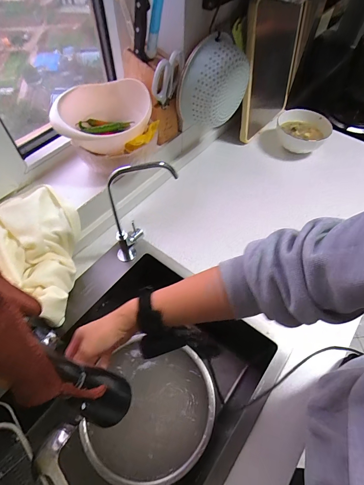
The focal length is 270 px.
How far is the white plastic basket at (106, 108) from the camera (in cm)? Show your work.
Edge pixels: (48, 116), (151, 116)
Actual size ≈ 23.2 cm
Size in the image = 151 - 48 = 103 px
Depth = focal length · actual size / size in the image = 270 · 23.2 / 103 = 60.8 cm
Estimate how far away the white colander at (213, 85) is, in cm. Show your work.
Edge pixels: (220, 32), (188, 126)
Actual size ≈ 24.4 cm
Size in the image = √((220 - 188)² + (126 - 32)²) = 99 px
Depth = focal length · actual size / size in the image = 270 · 24.4 / 99 = 66.5 cm
